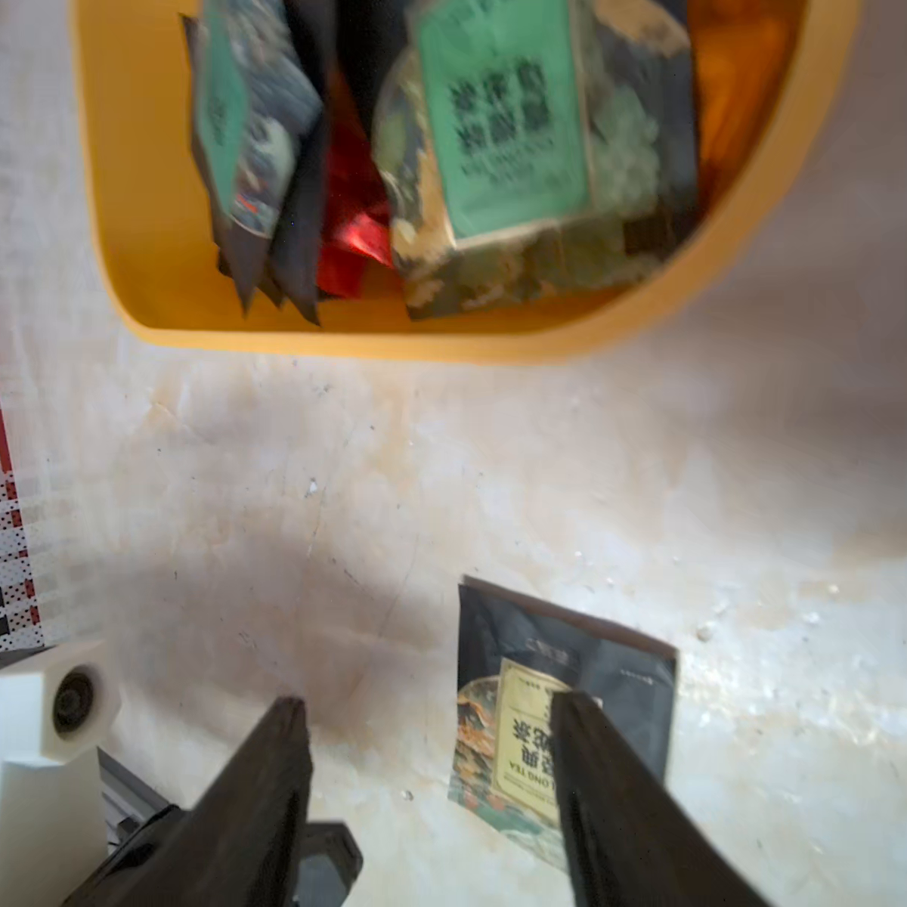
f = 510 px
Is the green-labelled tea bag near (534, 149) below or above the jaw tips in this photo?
above
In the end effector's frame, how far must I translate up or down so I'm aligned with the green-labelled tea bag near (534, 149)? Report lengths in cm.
9.3 up
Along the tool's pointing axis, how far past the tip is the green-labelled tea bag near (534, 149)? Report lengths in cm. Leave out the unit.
7.3
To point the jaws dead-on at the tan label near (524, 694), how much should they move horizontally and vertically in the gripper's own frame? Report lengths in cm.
3.7 right / 7.4 down
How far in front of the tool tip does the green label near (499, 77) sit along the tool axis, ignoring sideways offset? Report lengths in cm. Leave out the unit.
7.8
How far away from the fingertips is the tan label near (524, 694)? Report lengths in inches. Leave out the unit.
4.3
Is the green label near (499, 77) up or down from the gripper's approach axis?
up
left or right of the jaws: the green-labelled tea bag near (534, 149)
right
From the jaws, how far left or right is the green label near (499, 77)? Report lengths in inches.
0.6 right
